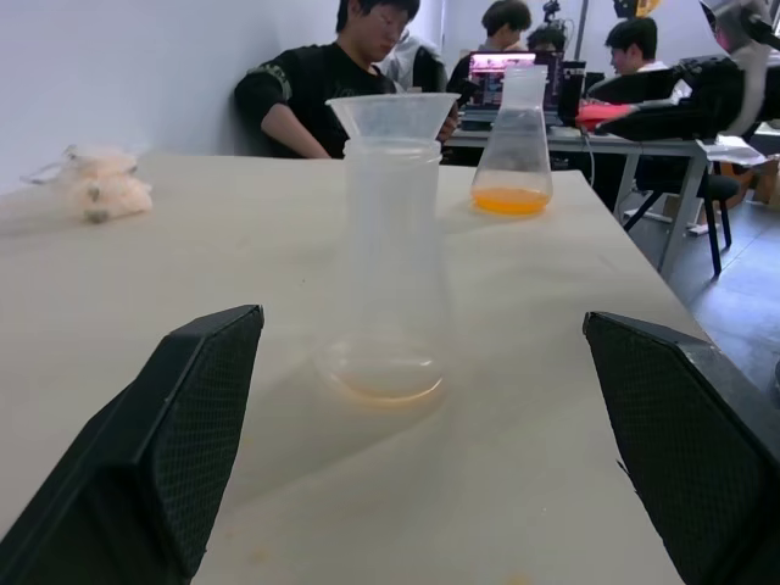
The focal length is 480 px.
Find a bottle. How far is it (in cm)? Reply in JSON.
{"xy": [513, 182], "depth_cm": 50.5}
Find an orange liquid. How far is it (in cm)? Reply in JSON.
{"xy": [496, 200], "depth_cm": 52.3}
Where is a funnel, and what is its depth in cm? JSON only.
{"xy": [405, 122], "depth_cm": 20.3}
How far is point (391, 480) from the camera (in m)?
0.205
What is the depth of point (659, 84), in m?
0.387
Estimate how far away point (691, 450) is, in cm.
6.8
